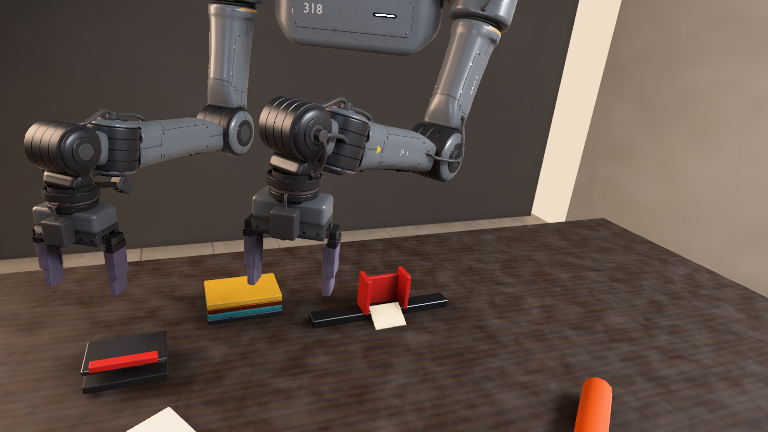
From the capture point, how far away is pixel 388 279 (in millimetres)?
835

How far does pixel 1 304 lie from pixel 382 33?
795 millimetres

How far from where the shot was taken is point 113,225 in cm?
69.3

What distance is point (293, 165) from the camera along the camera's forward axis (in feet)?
1.85

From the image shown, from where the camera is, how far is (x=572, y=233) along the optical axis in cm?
129.3

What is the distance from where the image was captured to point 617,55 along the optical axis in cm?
264.8

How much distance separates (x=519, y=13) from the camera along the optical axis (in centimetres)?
282.3

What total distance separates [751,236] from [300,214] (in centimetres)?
230.1

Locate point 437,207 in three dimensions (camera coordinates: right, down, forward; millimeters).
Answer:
(359, -57, 3133)

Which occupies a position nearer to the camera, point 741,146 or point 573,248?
point 573,248

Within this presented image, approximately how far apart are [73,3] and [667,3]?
2781 millimetres

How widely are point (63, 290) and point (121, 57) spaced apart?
1.68 meters

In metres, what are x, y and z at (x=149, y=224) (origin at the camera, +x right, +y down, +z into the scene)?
(-1.227, 0.044, 2.445)

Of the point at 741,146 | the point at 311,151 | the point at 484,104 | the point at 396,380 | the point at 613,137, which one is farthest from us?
the point at 484,104

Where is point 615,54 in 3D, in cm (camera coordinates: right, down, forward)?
(131.7, -91.9, 265.9)

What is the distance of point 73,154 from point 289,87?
194.0 centimetres

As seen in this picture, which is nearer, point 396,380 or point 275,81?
point 396,380

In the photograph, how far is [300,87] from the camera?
2482 millimetres

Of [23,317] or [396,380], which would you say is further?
[23,317]

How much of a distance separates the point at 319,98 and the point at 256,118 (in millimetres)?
355

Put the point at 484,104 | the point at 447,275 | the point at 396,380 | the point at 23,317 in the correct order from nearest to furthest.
the point at 396,380 → the point at 23,317 → the point at 447,275 → the point at 484,104

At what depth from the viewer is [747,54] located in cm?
205.0

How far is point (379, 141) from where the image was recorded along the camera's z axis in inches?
26.24
